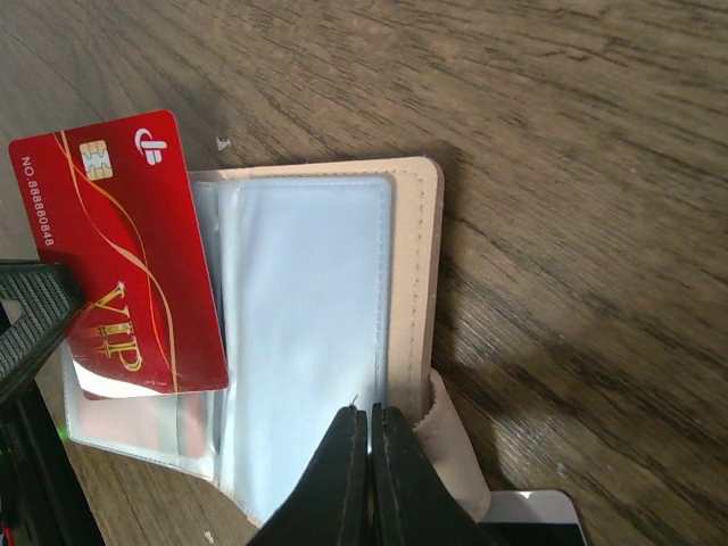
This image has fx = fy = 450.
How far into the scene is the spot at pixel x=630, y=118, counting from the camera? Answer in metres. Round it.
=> Close to 0.07m.
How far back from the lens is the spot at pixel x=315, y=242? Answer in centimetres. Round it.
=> Roughly 11cm from the viewpoint.
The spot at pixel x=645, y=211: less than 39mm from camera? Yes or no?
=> No.
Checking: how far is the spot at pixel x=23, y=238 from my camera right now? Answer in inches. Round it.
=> 11in, roughly.
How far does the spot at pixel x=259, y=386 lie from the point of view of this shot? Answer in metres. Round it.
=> About 0.12m from the camera.
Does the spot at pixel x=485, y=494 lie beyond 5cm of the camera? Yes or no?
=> Yes.
